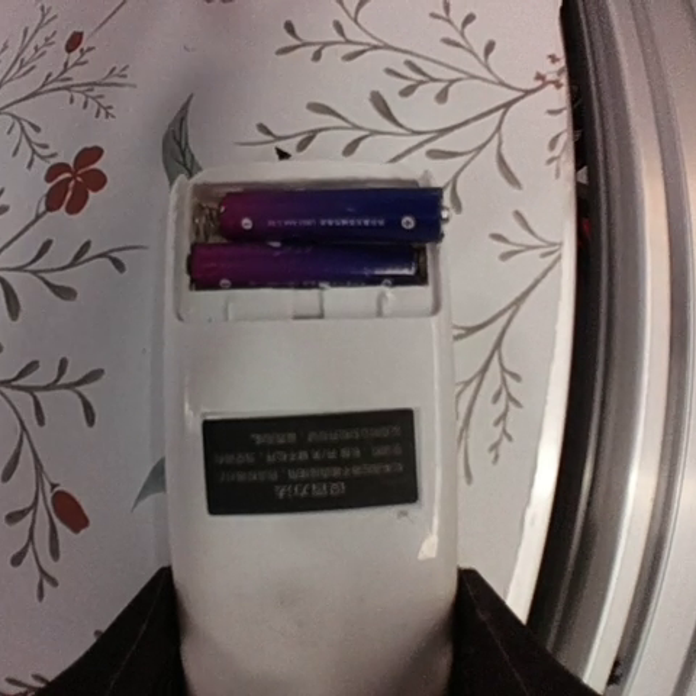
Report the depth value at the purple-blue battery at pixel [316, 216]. 8.9 centimeters
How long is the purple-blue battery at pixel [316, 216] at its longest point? 4.2 centimeters
